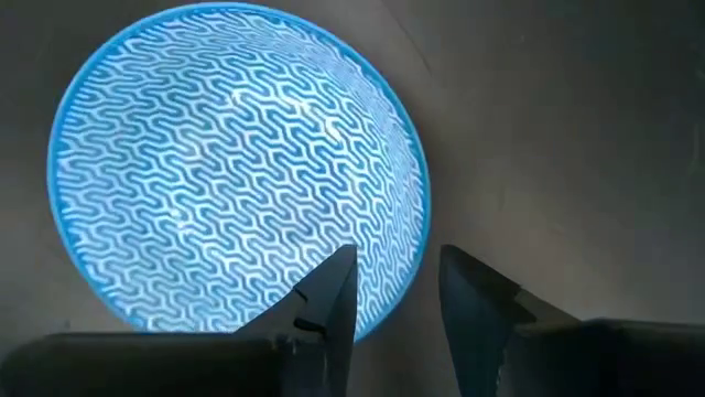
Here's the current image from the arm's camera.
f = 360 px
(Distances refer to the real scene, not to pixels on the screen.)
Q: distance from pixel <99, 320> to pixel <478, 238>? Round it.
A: About 8 in apart.
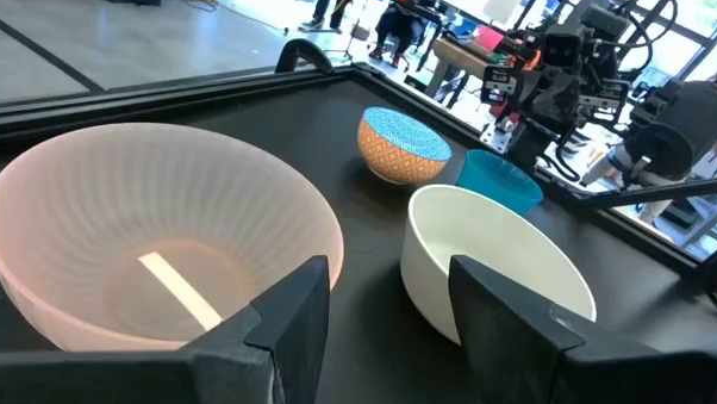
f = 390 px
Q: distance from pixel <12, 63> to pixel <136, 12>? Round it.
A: About 45 in apart.
